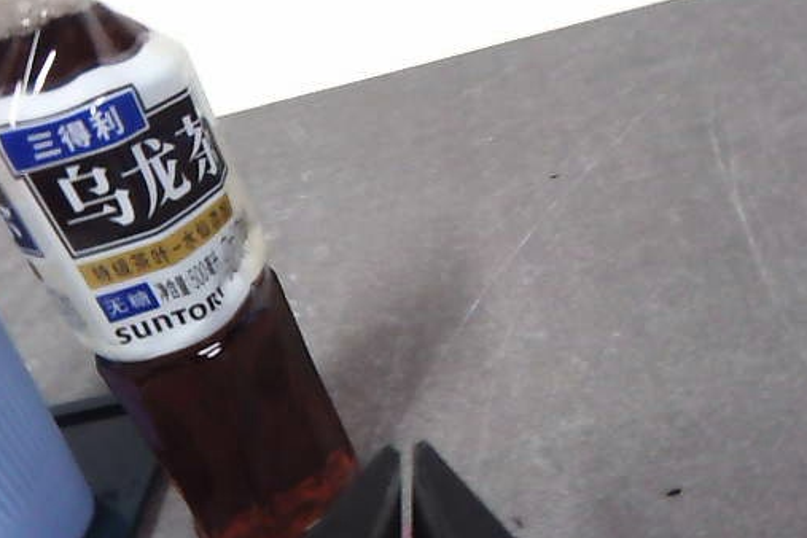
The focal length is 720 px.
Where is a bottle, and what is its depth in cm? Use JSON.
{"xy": [88, 142], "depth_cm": 16.5}
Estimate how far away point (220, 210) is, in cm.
19.2
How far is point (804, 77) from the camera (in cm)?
45.0
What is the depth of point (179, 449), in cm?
21.7
